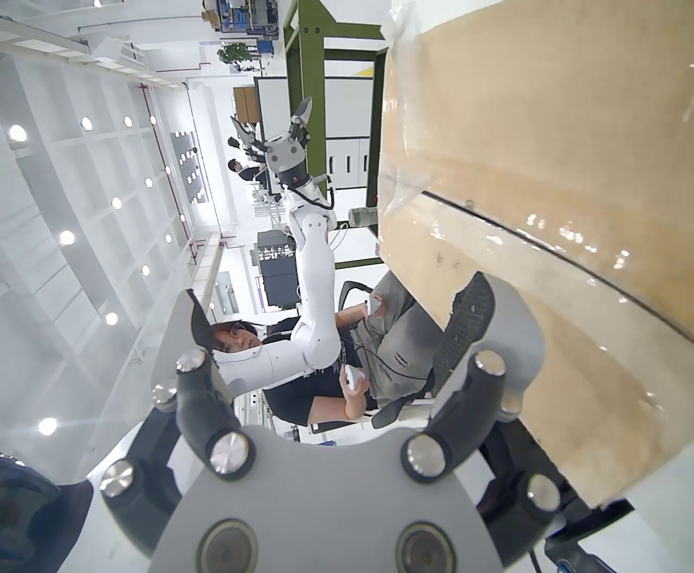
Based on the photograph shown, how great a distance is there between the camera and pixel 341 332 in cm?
104.0

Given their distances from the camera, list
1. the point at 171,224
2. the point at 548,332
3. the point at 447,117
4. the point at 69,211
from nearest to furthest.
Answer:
the point at 548,332
the point at 447,117
the point at 69,211
the point at 171,224

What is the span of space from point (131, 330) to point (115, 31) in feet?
19.168

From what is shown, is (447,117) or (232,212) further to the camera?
(232,212)

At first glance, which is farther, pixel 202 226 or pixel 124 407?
pixel 202 226

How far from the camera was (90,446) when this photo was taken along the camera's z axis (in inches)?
138.81

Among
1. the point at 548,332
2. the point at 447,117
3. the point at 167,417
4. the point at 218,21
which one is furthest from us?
the point at 218,21

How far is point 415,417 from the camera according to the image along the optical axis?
2.896ft

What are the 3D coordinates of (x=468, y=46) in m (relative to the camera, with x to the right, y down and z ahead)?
(0.085, -0.146, 0.151)

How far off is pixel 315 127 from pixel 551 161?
2.107 ft

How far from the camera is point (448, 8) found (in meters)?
0.156

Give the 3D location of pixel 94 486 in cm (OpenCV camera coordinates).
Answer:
(-30.9, 27.0, 29.5)

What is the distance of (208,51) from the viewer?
532.7cm

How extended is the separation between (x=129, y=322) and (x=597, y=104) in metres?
6.039

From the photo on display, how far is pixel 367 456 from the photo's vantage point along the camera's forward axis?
0.055m

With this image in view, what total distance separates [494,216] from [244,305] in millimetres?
6664

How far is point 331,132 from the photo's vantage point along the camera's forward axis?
172.1 centimetres

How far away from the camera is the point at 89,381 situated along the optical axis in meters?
3.772

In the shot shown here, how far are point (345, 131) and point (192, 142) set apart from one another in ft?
20.140

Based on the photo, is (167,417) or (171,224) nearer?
(167,417)

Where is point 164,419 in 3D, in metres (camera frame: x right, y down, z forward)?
(-0.052, 0.043, 0.075)

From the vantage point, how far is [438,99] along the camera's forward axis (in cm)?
19.0

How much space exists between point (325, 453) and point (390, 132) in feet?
0.985
